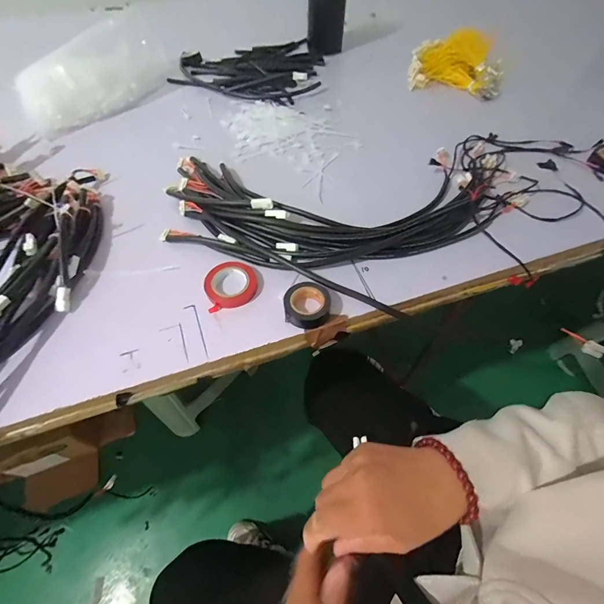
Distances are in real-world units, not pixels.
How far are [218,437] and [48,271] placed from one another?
2.589ft

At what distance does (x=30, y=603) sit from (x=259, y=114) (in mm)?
1236

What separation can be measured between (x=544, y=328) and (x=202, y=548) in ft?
3.90

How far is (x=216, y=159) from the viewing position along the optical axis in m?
0.53

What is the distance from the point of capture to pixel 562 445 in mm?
286

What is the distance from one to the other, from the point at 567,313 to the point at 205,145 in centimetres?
118.5

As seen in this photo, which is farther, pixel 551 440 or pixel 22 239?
pixel 22 239

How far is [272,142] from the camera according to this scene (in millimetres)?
544

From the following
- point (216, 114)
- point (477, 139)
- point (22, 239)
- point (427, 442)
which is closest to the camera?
point (427, 442)

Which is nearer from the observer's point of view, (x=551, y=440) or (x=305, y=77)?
(x=551, y=440)

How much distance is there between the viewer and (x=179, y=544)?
882mm

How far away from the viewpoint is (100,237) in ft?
1.42

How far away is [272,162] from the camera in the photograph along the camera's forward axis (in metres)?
0.53

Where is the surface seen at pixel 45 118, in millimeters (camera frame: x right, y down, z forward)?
(-444, -317, 565)

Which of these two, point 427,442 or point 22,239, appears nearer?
point 427,442

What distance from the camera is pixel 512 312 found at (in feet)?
3.80

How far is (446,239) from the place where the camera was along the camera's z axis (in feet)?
1.34

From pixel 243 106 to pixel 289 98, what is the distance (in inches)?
3.66

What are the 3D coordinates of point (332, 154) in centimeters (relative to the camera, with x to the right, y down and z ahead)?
(5.0, -24.1, 53.1)

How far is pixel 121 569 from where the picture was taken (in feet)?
2.76

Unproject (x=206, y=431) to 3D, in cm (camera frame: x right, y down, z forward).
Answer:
(-29.5, 40.1, 100.9)

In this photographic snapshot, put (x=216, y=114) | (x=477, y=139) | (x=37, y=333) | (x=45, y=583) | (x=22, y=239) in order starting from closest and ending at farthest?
(x=37, y=333) < (x=22, y=239) < (x=477, y=139) < (x=216, y=114) < (x=45, y=583)

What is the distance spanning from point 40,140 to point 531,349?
1472 millimetres
